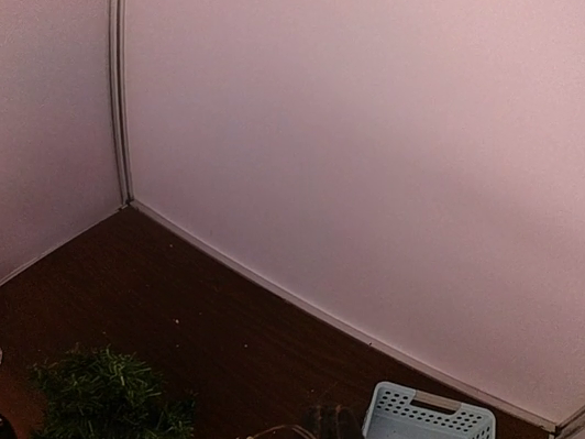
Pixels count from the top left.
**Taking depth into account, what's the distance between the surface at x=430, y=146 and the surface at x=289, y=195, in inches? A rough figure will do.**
11 in

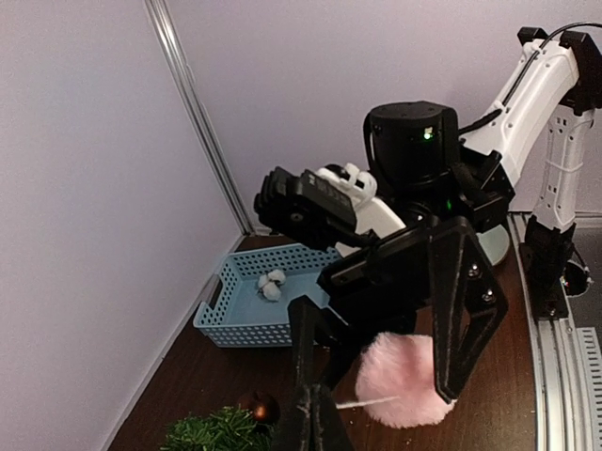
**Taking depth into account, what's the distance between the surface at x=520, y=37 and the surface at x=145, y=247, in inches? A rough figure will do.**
30 in

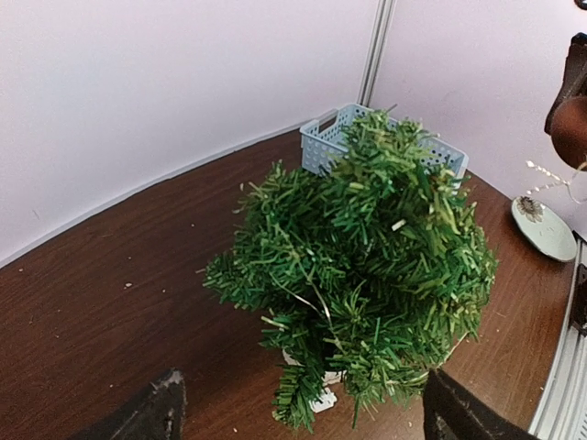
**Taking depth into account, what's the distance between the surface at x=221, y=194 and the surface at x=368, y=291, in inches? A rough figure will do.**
16 in

